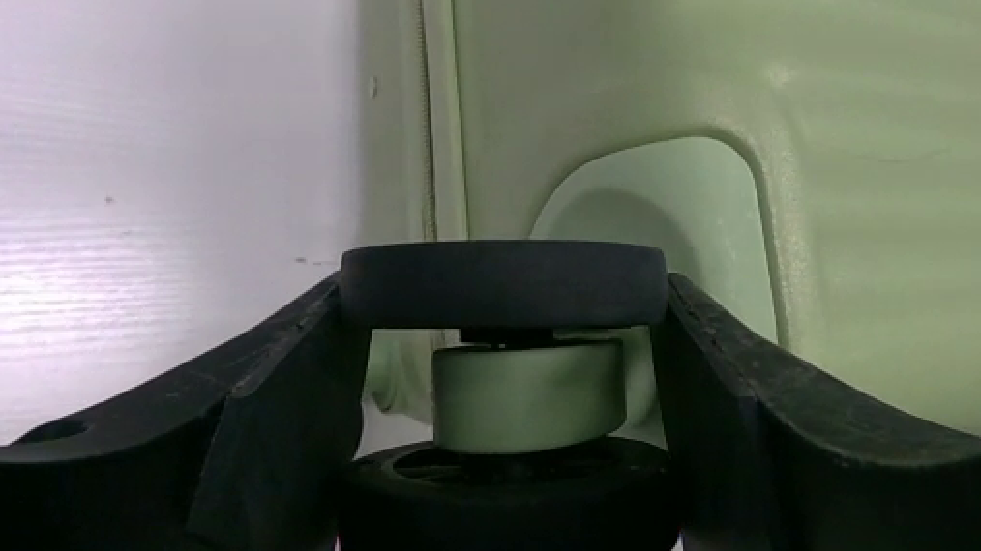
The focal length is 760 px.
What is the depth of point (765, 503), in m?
0.07
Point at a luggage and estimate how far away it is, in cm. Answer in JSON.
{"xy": [780, 2], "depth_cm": 19.2}
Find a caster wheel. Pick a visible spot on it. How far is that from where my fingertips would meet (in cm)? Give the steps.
Where the fingertips would meet: pixel (513, 278), depth ≈ 14.9 cm
Caster wheel: pixel (442, 522), depth ≈ 9.7 cm
Forward = object depth - fingertip depth = 9.7 - 14.9 = -5.2 cm
Right of the fingertips ≈ -0.7 cm
Down from the fingertips ≈ 2.6 cm
Straight-line distance = sqrt(forward^2 + right^2 + down^2) = sqrt((-5.2)^2 + (-0.7)^2 + 2.6^2) = 5.9 cm
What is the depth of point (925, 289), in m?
0.20
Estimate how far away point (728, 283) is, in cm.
16.3
